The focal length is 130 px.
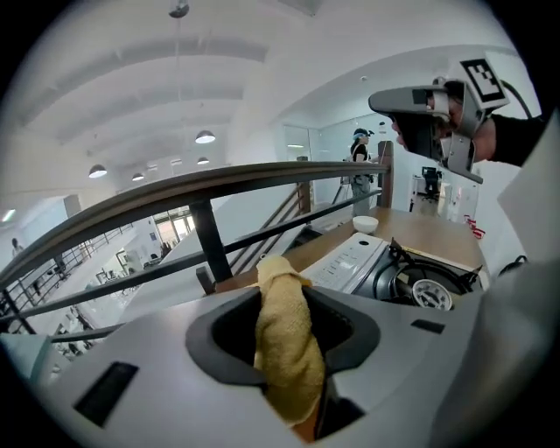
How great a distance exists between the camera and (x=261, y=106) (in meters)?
2.44

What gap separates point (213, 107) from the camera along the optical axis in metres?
2.87

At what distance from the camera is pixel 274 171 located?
0.41 metres

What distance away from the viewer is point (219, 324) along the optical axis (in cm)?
5.3

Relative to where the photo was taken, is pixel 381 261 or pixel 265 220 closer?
pixel 381 261

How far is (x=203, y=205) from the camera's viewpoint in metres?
0.33

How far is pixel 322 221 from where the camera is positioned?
2.77 m

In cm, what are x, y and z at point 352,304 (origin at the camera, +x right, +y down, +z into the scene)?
(4.1, 4.6, 6.3)

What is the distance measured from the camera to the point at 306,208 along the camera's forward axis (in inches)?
95.74

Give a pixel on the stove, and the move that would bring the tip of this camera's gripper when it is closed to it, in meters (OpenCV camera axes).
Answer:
(350, 262), offset (0.120, 0.018, 0.106)

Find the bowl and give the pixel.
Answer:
(365, 224)

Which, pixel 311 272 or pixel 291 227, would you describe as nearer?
pixel 311 272

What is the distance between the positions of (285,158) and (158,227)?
5.85 meters

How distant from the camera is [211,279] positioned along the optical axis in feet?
5.72

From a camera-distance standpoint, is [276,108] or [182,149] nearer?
[276,108]

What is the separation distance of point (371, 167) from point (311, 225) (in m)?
1.77

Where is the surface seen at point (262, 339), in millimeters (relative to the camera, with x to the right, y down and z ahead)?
(-11, 74, 68)

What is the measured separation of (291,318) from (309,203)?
243.6 centimetres

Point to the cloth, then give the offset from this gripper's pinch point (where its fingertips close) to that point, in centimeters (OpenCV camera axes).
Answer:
(284, 341), offset (-0.5, 1.7, -4.8)

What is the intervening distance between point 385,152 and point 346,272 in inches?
59.90
